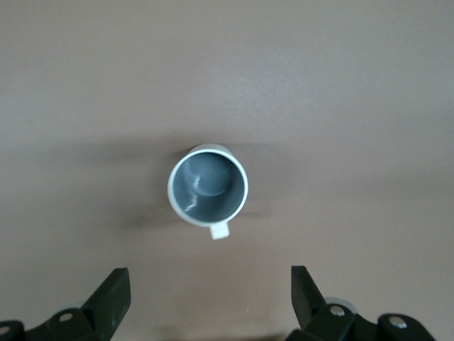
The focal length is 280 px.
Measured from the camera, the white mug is 0.384m away.
